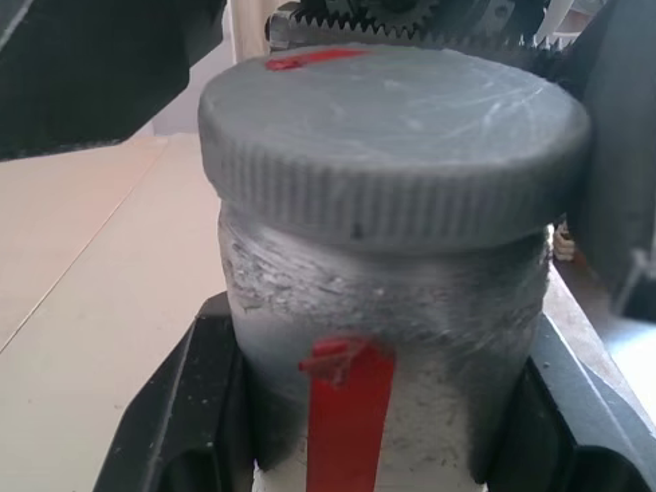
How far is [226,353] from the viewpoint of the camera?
0.069 m

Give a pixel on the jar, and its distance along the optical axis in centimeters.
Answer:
[381,401], 6.1 centimeters

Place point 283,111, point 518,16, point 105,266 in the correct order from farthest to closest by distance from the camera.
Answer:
point 105,266 → point 518,16 → point 283,111

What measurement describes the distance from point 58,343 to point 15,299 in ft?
0.253

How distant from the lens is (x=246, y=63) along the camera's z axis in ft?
0.230

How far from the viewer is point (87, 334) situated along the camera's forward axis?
0.349 meters

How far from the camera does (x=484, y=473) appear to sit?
7.8 cm

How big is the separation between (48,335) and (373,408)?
34.9cm

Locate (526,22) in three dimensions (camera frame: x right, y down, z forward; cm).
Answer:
(3.4, -3.8, 9.2)

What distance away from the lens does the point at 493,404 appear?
2.66 inches

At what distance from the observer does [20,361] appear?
1.070 feet

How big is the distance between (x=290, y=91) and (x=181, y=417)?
0.040 metres

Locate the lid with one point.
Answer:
(392, 145)

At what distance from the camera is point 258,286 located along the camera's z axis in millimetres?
61

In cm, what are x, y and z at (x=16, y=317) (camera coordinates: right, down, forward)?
(-22.4, 5.1, 36.7)

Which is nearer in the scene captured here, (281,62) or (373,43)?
(281,62)

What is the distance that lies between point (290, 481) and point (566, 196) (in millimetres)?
53

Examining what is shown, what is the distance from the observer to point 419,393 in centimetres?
6.1

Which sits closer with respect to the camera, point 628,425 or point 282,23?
point 628,425
